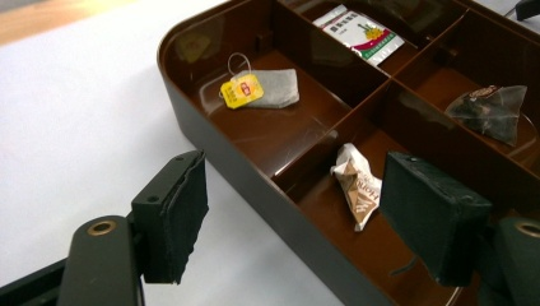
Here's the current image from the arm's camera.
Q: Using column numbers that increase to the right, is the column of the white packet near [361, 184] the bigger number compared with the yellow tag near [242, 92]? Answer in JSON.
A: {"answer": "yes"}
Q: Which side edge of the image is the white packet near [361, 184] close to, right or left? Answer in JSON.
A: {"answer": "right"}
